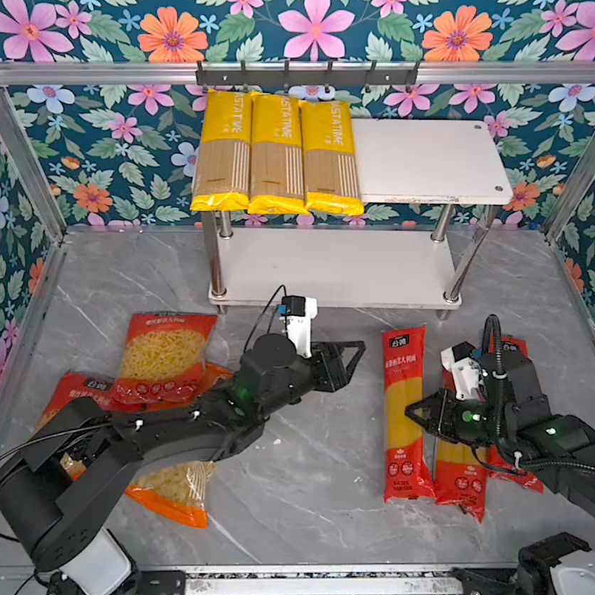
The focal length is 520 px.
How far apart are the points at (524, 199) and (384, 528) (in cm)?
80.2
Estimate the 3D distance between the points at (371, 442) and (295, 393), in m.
0.256
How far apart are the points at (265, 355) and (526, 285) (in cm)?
72.4
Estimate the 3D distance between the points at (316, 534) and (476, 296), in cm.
59.4
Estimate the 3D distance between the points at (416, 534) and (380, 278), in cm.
46.8
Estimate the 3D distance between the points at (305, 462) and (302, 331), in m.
0.269
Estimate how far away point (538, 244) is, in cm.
121.2
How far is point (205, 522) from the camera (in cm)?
81.0
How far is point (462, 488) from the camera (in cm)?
83.0
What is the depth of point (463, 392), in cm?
75.8
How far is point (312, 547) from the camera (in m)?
0.808
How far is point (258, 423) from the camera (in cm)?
67.8
